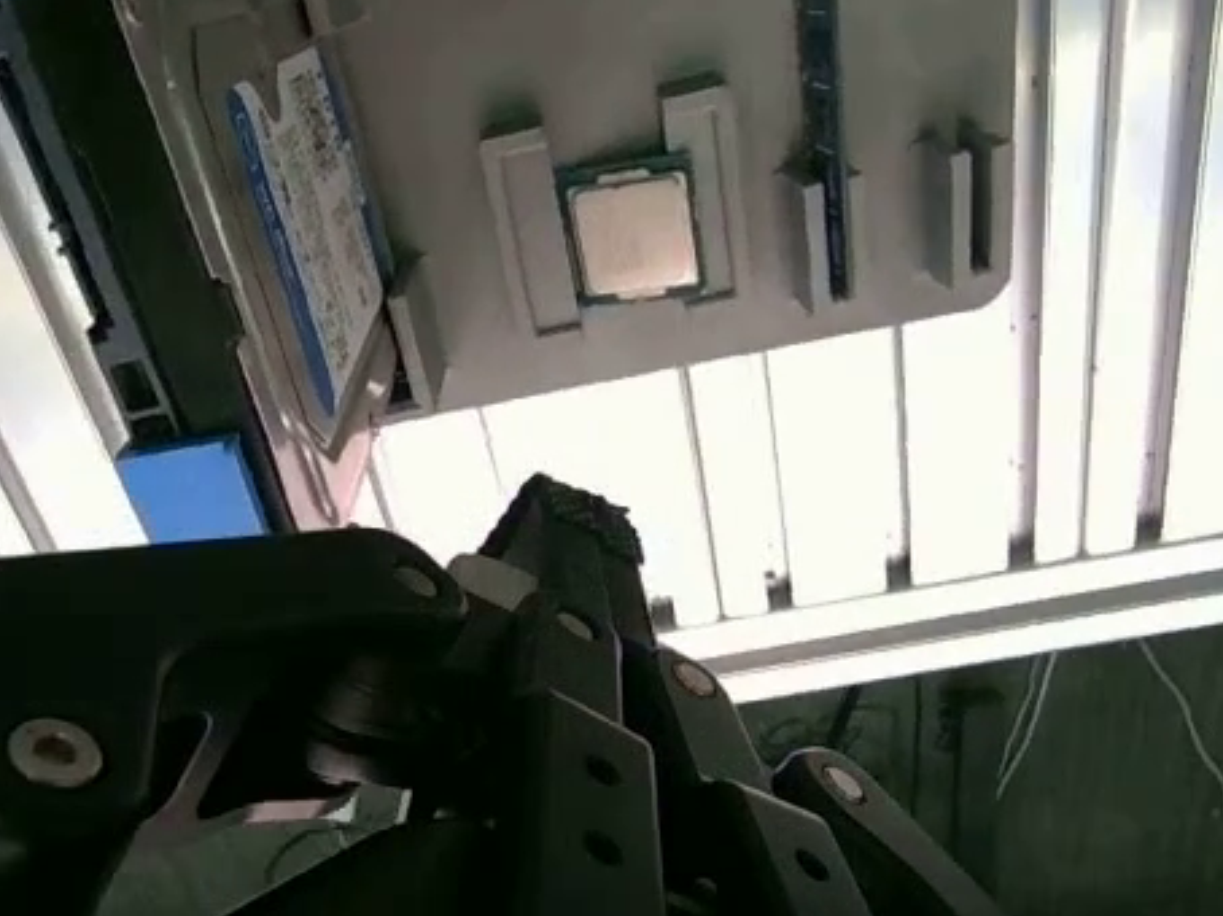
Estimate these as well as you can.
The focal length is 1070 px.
the processor chip seen at (637, 238) measured width: 0.03 meters.
depth reading for the processor chip seen at (637, 238): 0.29 meters.
